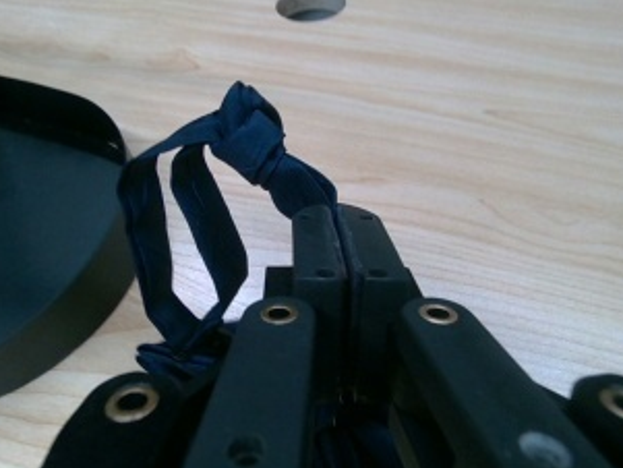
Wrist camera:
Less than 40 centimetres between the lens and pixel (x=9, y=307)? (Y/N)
Y

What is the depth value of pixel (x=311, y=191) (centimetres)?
13 centimetres

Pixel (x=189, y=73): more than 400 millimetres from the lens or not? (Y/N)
N

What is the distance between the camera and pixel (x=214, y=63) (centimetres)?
28 centimetres

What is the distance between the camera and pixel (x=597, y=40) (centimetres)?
27 centimetres

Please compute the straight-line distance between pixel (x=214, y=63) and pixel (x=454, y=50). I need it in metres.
0.15 metres

